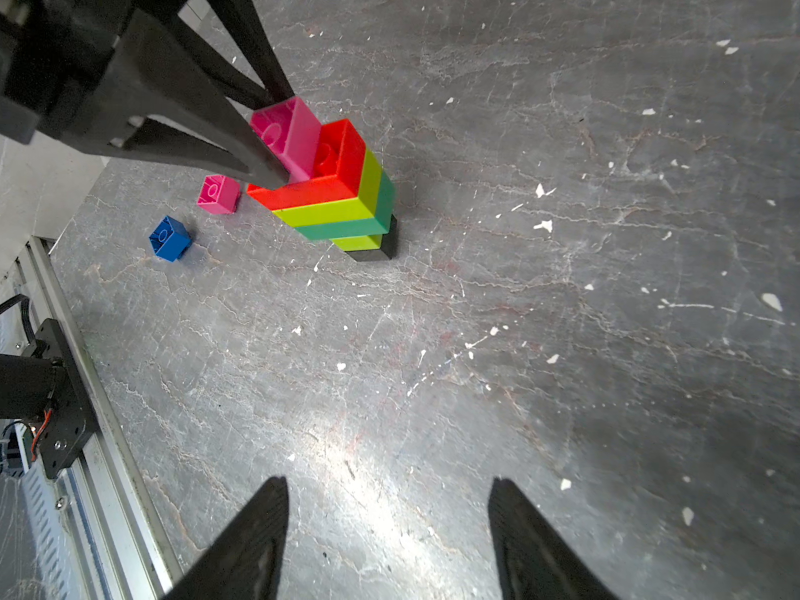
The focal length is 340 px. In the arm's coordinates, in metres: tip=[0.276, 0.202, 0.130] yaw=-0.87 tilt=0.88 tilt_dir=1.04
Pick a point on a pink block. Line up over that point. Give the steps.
Pink block: at (285, 123)
Going straight down, the gripper lands at: (474, 461)
Offset right in the image ≈ -0.058 m
Offset up in the image ≈ 0.147 m
Image right, in the arm's axes = (cos(yaw), sin(yaw)) = (cos(-0.87), sin(-0.87)) = (0.645, -0.764)
Image up, in the arm's axes = (-sin(yaw), cos(yaw)) = (0.764, 0.645)
Move = offset right * image right + offset up * image up = -0.058 * (0.645, -0.764) + 0.147 * (0.764, 0.645) = (0.075, 0.139) m
Goal = tip + move = (0.276, 0.202) + (0.075, 0.139) = (0.351, 0.341) m
Distance to move = sqrt(0.075^2 + 0.139^2) = 0.158 m
Lined up to begin with (within 0.02 m)? 0.158 >= 0.02, so no
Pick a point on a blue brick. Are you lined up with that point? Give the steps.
Blue brick: at (168, 238)
Going straight down, the gripper lands at: (474, 461)
Offset right in the image ≈ -0.297 m
Offset up in the image ≈ 0.191 m
Image right, in the arm's axes = (cos(yaw), sin(yaw)) = (cos(-0.87), sin(-0.87)) = (0.645, -0.764)
Image up, in the arm's axes = (-sin(yaw), cos(yaw)) = (0.764, 0.645)
Move = offset right * image right + offset up * image up = -0.297 * (0.645, -0.764) + 0.191 * (0.764, 0.645) = (-0.046, 0.350) m
Goal = tip + move = (0.276, 0.202) + (-0.046, 0.350) = (0.230, 0.552) m
Distance to move = sqrt((-0.046)^2 + 0.350^2) = 0.353 m
Lined up (within 0.02 m)? 0.353 >= 0.02, so no
